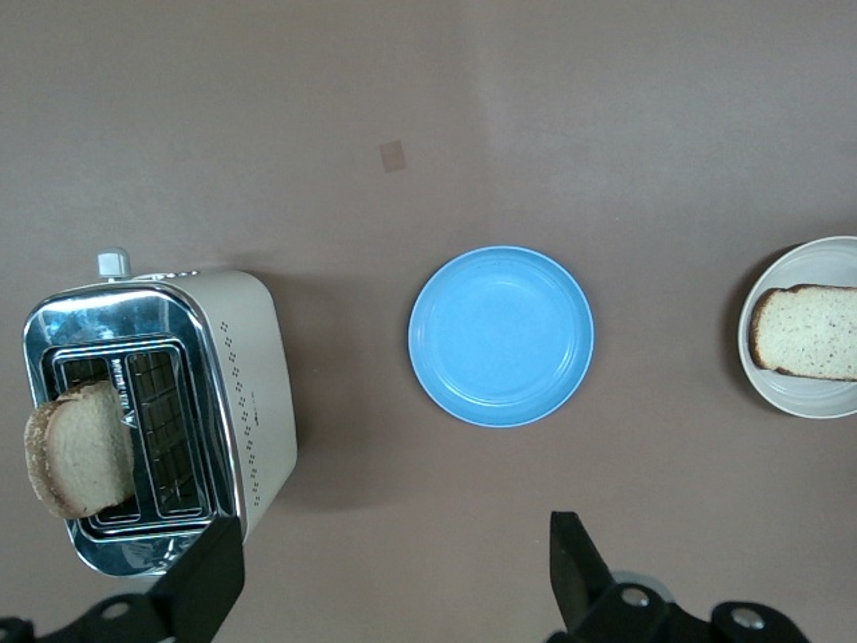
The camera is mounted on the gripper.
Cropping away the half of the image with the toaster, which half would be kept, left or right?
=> Right
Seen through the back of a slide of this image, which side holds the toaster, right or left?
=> Right
